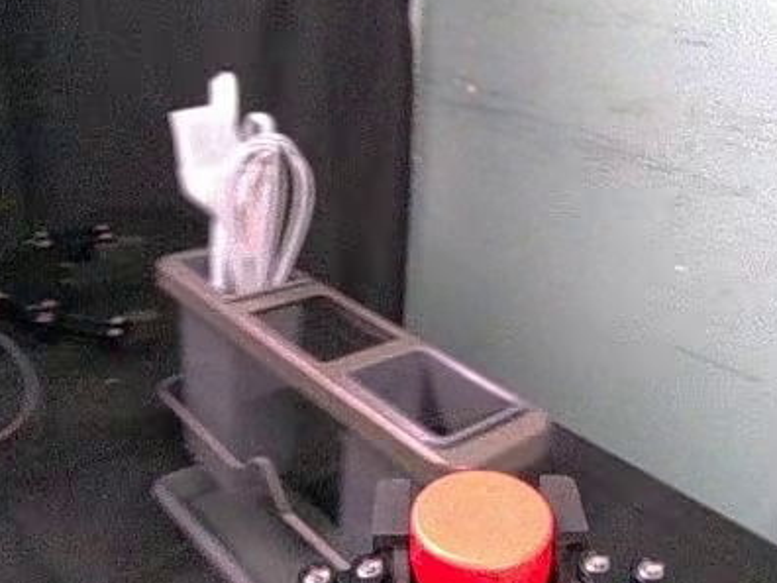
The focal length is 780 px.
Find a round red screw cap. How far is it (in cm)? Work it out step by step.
Pixel: (483, 525)
Edges: (411, 562), (552, 562)
Size in pixels = 552 - 411 = 141 px
Physical size ≈ 2.3 cm
Depth = focal length × physical size / size in pixels = 780 × 2.3 / 141 = 12.7 cm
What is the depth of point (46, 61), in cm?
87.3
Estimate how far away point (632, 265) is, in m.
0.877
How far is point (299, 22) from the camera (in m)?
1.017
